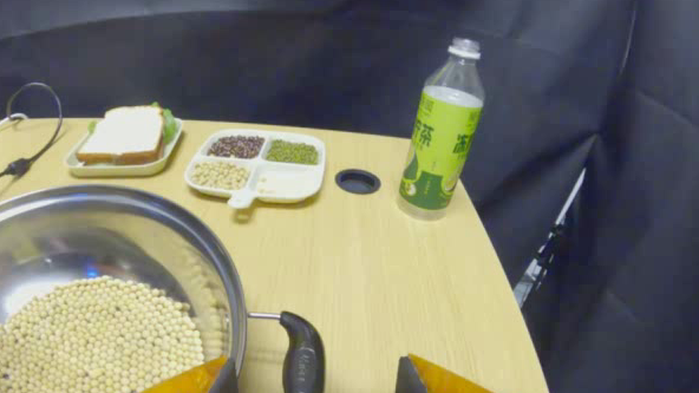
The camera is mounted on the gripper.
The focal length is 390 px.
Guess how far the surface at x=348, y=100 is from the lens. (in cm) ~67.8cm
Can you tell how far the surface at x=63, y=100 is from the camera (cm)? ~58.8cm
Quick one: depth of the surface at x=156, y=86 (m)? ~0.620m
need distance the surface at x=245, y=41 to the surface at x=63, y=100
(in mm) ~407mm
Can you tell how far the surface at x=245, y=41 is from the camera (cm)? ~59.6cm
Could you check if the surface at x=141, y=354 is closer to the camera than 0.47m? yes
